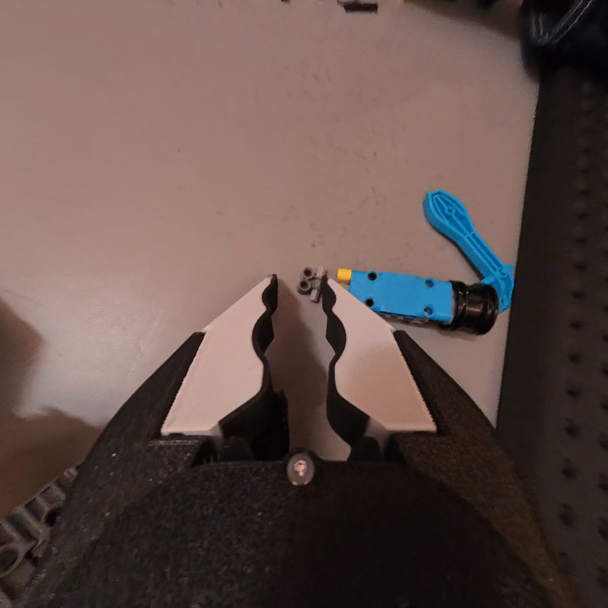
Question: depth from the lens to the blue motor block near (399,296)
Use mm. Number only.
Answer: 146

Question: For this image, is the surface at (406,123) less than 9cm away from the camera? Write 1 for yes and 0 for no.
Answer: 0

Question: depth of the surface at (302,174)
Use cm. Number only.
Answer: 18.0

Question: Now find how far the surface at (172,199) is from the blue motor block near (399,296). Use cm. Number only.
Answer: 15.1

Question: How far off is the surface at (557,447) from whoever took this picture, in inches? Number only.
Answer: 5.6

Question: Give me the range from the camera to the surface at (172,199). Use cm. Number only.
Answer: 16.0

